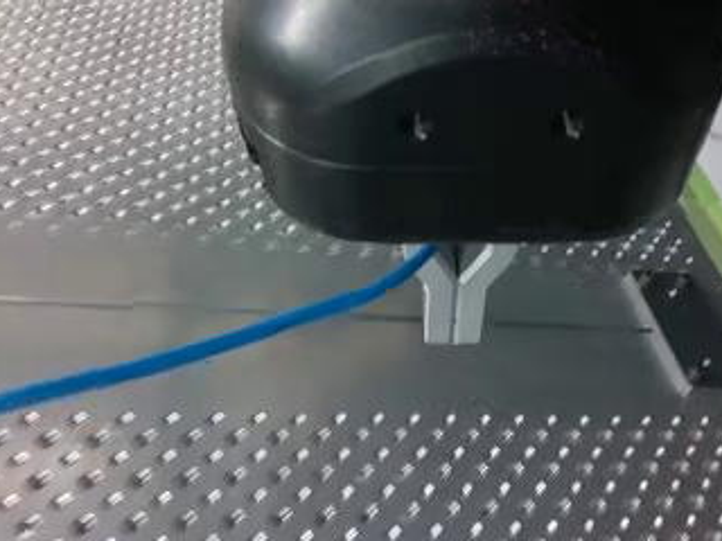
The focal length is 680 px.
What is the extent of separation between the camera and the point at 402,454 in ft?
1.11

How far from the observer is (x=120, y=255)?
0.39 meters

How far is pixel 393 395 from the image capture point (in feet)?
1.19

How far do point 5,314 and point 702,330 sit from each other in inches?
16.29

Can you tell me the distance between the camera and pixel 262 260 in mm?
414

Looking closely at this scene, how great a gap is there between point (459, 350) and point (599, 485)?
10.4 cm

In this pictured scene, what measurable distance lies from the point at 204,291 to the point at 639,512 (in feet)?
0.85

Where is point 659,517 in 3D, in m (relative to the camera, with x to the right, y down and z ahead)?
(0.153, 0.127, 0.341)

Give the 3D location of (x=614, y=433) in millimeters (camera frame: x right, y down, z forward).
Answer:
(142, 91, 374)

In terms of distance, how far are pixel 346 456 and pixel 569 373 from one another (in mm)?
151

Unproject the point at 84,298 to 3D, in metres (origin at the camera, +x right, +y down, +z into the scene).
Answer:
(-0.144, 0.015, 0.368)

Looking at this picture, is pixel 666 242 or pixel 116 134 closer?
pixel 116 134

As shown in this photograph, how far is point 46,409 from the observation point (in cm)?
31.9

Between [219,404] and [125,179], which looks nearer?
[219,404]

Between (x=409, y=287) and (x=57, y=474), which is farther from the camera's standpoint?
(x=409, y=287)

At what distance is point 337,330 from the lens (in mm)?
386

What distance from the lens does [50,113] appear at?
470 mm

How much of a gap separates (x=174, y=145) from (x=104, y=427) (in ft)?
0.72

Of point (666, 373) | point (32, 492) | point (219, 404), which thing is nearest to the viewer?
point (32, 492)

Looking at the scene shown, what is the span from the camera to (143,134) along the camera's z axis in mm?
475

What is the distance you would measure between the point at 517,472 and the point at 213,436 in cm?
15.3

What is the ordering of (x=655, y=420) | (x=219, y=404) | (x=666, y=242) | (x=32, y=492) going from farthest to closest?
(x=666, y=242) → (x=655, y=420) → (x=219, y=404) → (x=32, y=492)

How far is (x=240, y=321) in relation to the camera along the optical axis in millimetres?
378
